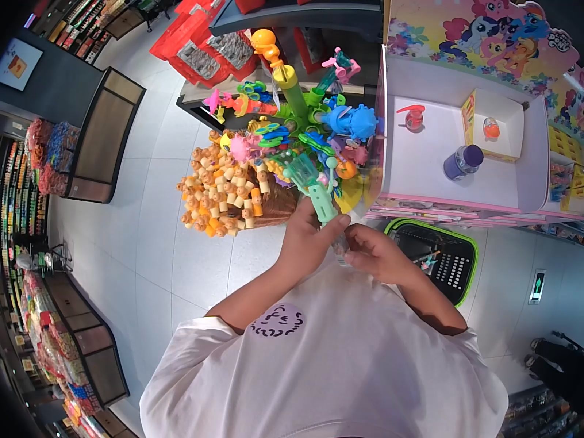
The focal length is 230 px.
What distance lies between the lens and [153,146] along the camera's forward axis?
183.5 centimetres

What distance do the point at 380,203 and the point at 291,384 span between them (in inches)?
25.46

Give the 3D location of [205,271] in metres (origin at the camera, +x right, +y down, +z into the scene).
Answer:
(-0.665, 0.404, 1.607)

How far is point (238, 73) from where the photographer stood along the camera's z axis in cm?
64.8

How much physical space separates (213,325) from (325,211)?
26.5 centimetres

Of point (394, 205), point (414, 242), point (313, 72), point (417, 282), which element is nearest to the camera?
point (417, 282)

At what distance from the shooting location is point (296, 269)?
30.2cm

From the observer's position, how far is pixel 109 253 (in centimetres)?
191.8

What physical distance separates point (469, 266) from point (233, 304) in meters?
1.086

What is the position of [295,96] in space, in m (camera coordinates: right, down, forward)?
(0.003, -0.257, 0.424)

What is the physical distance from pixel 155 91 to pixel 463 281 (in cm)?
327.5

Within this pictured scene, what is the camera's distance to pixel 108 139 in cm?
167.0

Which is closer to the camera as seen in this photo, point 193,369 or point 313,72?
point 193,369

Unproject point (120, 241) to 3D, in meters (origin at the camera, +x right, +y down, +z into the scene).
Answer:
(-1.790, 0.238, 1.826)

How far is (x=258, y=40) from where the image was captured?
0.370 metres

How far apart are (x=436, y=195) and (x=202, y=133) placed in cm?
177.3

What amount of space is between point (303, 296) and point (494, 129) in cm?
62.4

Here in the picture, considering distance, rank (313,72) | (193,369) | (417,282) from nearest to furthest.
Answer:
(193,369) → (417,282) → (313,72)

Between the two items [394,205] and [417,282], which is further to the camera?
[394,205]

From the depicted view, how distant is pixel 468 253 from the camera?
2.792ft

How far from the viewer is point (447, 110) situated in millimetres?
449

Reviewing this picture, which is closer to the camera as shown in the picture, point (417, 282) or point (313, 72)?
point (417, 282)

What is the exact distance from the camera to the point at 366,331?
0.241 m
